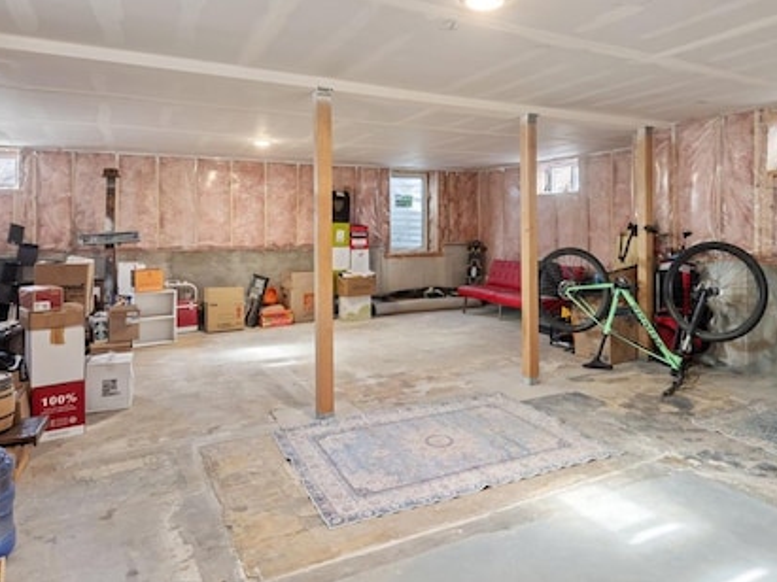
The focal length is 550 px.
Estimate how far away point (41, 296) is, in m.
3.711
